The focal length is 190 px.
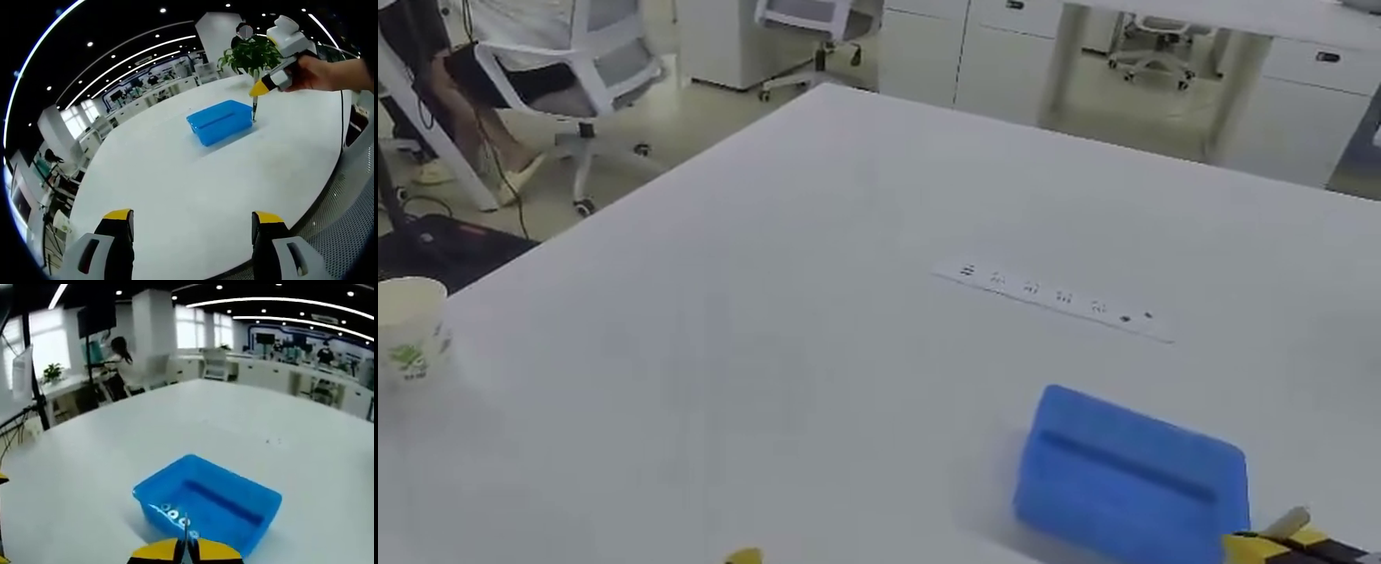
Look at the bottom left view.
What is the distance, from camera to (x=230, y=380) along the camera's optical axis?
2.952 m

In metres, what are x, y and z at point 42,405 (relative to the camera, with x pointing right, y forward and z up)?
(-0.688, 0.712, 0.114)

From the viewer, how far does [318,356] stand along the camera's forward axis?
13.497 ft

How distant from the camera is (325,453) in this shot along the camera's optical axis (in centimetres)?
37.9

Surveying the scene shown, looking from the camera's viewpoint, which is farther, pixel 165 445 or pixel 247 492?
pixel 165 445

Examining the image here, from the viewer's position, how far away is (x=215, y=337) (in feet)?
19.099

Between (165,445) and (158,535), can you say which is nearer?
(158,535)

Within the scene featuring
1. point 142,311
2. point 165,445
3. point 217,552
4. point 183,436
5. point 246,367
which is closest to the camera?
point 217,552

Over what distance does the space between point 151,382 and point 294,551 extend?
2.336 metres

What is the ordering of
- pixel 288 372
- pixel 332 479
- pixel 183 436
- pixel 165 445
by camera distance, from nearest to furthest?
pixel 332 479, pixel 165 445, pixel 183 436, pixel 288 372

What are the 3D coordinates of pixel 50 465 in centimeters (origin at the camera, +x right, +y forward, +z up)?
(-34.5, 37.8, -9.3)

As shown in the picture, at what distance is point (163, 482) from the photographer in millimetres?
275

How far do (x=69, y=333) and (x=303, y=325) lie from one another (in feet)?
20.153

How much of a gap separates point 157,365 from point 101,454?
214.0 centimetres

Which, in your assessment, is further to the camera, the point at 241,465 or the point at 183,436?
the point at 183,436

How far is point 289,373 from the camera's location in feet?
7.323

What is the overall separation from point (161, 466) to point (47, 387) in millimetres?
2637

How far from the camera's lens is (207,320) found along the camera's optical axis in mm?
5575

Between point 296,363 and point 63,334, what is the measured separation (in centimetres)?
593.8

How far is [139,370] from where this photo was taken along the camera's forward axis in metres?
2.155

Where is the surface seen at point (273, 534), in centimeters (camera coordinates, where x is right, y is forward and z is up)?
(12.1, 20.8, -14.8)

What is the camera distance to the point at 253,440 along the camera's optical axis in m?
0.449

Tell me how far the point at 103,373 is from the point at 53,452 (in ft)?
6.481
